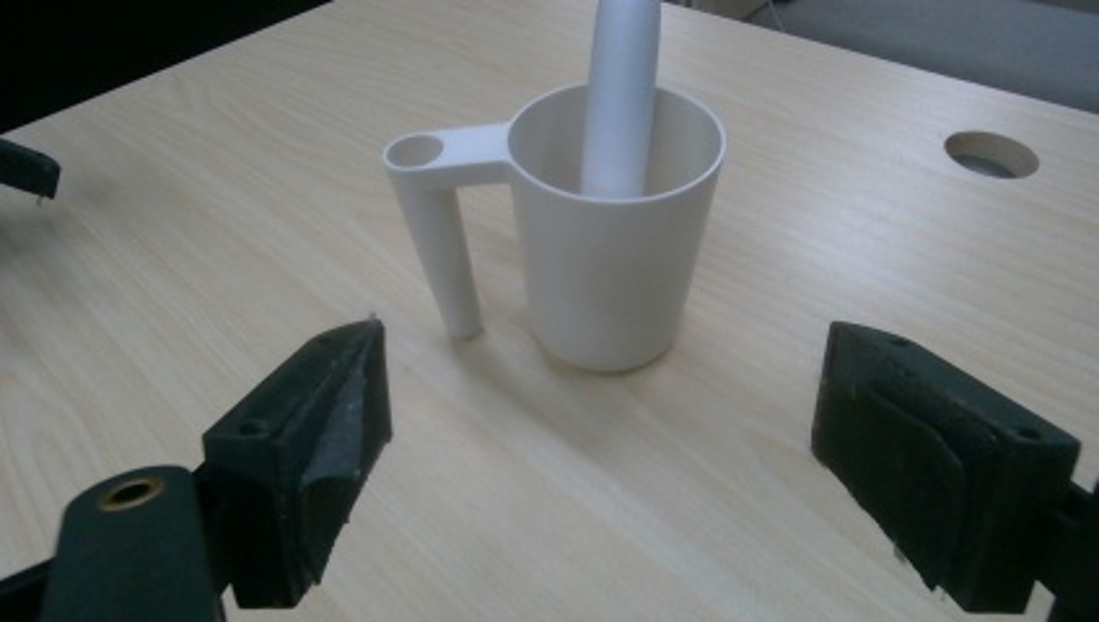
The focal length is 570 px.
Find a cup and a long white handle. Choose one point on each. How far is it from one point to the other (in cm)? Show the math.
Cup: at (607, 250), depth ~ 18.5 cm
Long white handle: at (444, 161), depth ~ 18.5 cm
Offset across the image ~ 6.1 cm
Depth offset = 18.5 - 18.5 = 0.0 cm
Distance = sqrt(offset across the image**2 + depth offset**2) = sqrt(6.1**2 + 0.0**2) = 6.1 cm
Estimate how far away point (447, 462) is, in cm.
22.4
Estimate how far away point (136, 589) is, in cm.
4.9
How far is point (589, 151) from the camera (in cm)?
20.7
